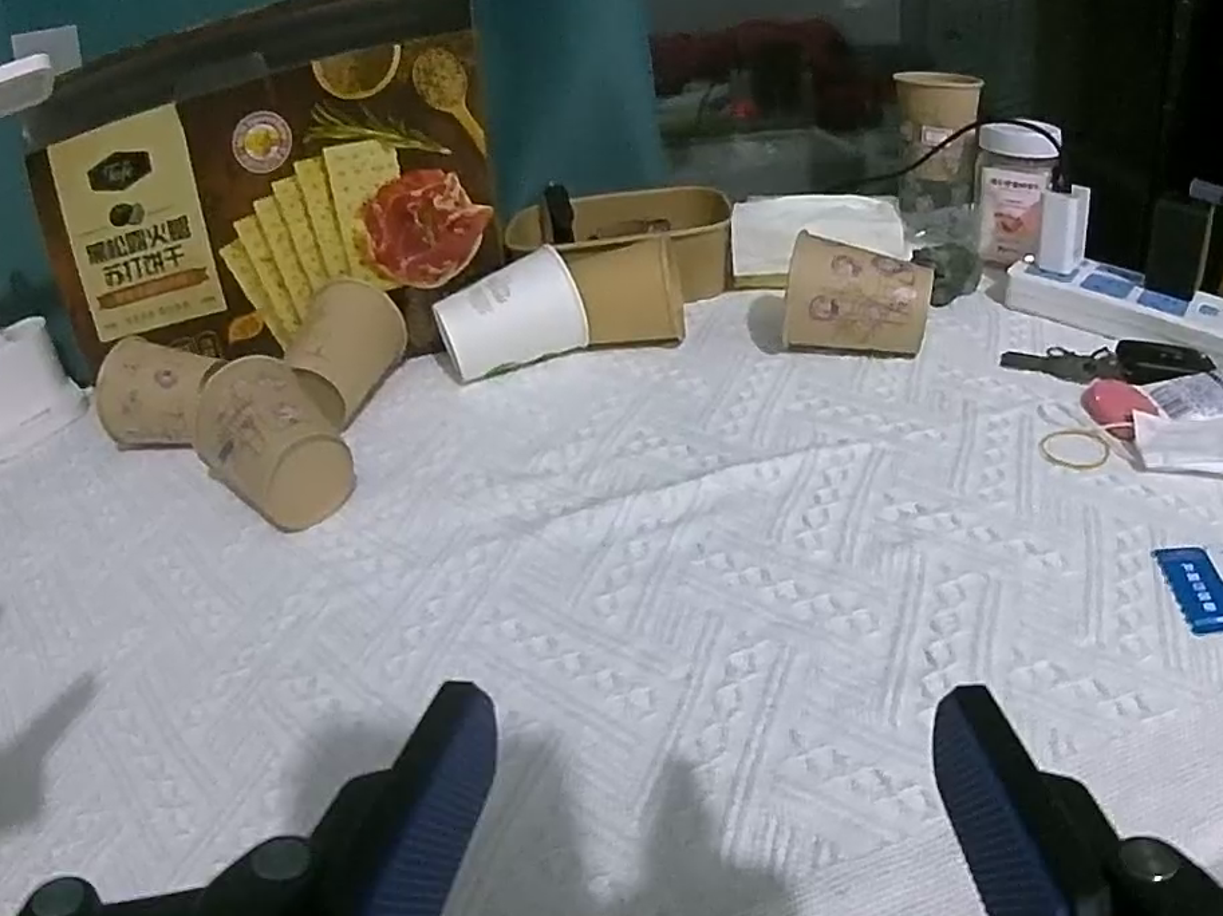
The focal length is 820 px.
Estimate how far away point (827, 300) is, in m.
0.472
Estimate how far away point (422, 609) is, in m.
0.338
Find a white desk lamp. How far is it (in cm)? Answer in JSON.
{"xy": [15, 383], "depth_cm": 47.7}
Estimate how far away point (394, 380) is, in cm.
51.7
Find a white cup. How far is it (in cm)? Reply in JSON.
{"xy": [521, 310], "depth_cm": 48.5}
